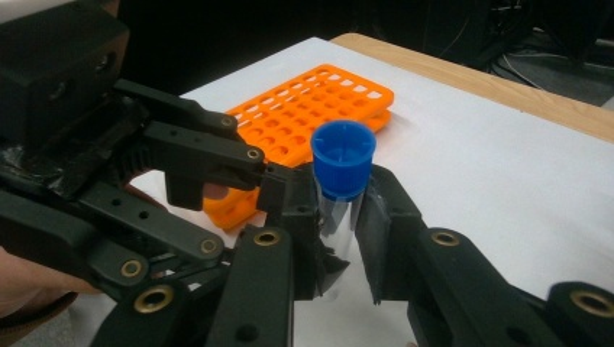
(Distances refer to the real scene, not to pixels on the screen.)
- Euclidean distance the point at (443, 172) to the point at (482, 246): 8.9 cm
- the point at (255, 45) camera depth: 117.2 cm
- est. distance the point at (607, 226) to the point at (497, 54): 166.8 cm
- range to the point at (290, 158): 29.8 cm
